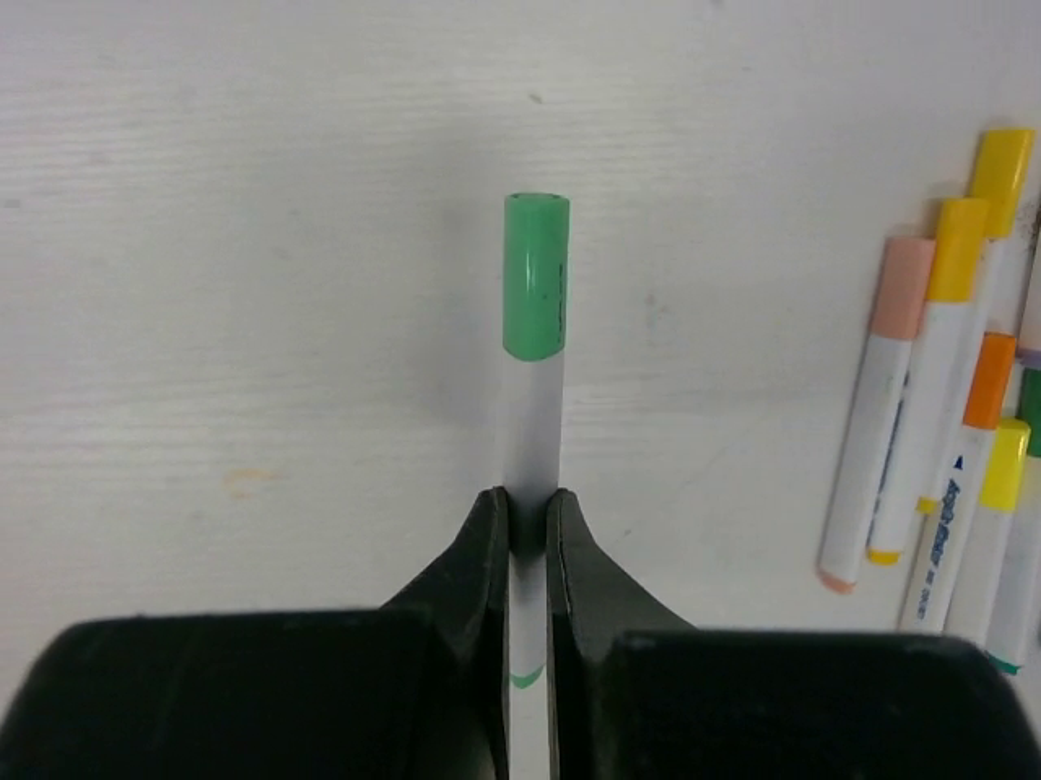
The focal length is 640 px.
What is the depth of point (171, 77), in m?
0.16
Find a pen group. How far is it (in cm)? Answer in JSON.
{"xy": [934, 462], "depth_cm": 21.0}
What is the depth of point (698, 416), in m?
0.21
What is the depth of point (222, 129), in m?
0.17
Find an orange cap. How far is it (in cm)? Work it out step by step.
Position in the image: (996, 358)
Opposite edges: (978, 428), (1002, 334)
Apparent size = √((1002 - 978)² + (428 - 334)²) = 97 px
Actual size ≈ 3.1 cm
Depth = focal length · actual size / apparent size = 640 · 3.1 / 97 = 20.5 cm
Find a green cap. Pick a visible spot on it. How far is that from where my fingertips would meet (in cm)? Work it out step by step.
Where the fingertips would meet: at (527, 477), depth ≈ 14.9 cm
Green cap: at (537, 215), depth ≈ 11.1 cm
Ahead = object depth - fingertip depth = 11.1 - 14.9 = -3.8 cm
Right of the fingertips ≈ 0.2 cm
Down from the fingertips ≈ -5.0 cm
Distance = √(ahead² + right² + down²) = √((-3.8)² + 0.2² + (-5.0)²) = 6.3 cm
